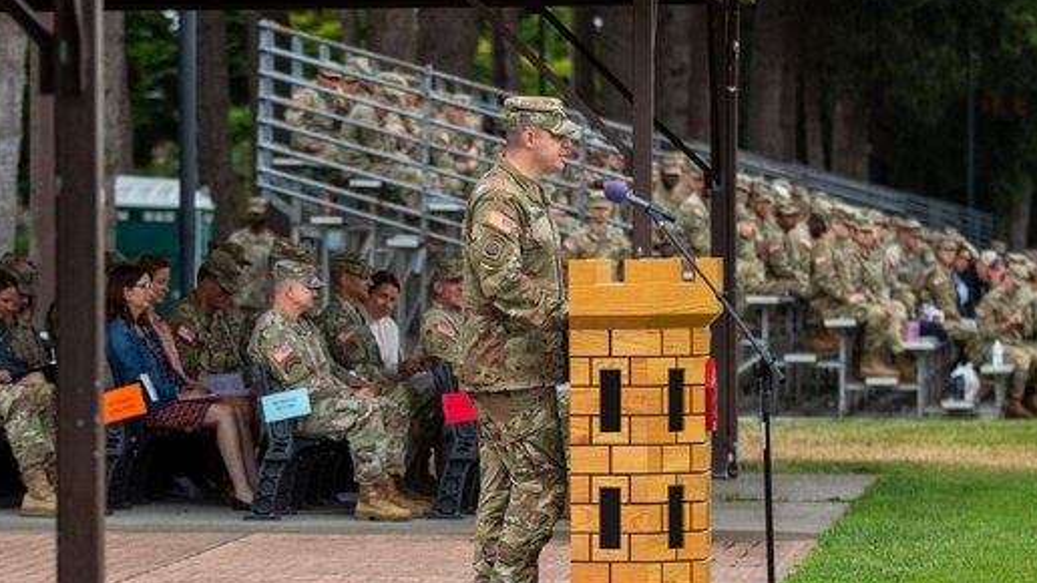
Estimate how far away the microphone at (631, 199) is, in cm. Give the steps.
Opposite edges: (603, 185), (676, 218)
Actual size across the line of sight: about 27.2 cm
Apparent size = sqrt((676 - 603)^2 + (218 - 185)^2) = 80 px
Focal length: about 2820 px
Distance from the camera = focal length * actual size / apparent size = 2820 * 27.2 / 80 = 958.8 cm
